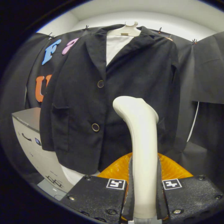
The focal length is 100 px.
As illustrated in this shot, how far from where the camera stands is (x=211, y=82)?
0.384 meters

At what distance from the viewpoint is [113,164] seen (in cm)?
10.4

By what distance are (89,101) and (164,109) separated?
210mm

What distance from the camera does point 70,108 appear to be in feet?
0.917

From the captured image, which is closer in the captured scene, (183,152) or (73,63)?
(73,63)

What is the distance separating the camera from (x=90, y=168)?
0.266 meters

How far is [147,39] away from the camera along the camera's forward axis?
235 mm

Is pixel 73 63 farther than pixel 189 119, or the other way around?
pixel 189 119

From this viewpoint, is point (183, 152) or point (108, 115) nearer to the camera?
point (108, 115)

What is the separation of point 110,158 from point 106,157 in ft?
0.038

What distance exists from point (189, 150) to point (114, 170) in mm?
815

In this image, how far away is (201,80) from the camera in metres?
0.489

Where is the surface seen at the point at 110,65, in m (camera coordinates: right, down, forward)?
(-0.016, -0.153, 0.261)

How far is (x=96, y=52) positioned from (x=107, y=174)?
34.5cm

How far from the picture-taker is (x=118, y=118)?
0.250 metres

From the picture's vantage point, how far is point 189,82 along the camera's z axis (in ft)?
2.056

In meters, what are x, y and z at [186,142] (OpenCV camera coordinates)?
(0.612, 0.312, 0.635)
